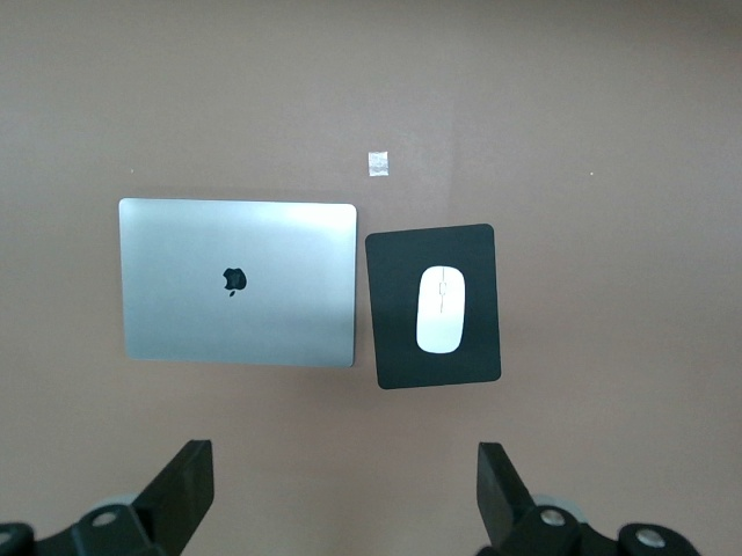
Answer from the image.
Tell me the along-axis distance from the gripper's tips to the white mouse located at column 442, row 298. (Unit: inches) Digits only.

16.5

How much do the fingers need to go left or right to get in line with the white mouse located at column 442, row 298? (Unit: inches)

right: 3.8

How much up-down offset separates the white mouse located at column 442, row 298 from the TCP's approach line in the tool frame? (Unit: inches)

up: 0.2

